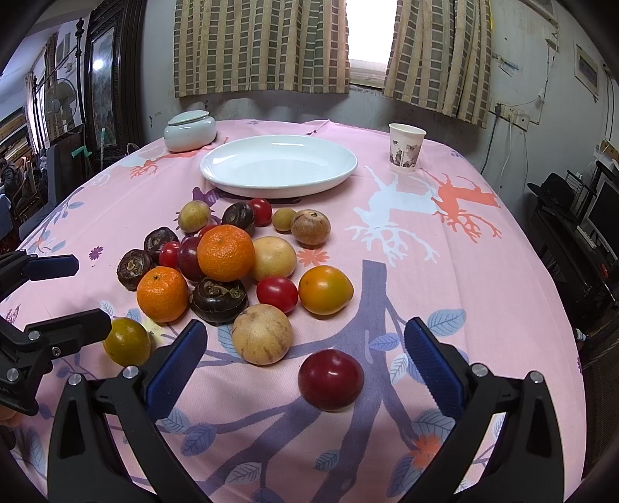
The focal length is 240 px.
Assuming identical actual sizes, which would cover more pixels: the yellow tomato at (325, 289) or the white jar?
the yellow tomato
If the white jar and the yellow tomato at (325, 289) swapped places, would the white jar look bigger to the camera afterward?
yes
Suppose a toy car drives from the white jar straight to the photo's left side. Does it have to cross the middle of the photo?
no
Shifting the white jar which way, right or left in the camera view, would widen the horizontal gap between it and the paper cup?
left
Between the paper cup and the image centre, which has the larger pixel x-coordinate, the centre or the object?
the object
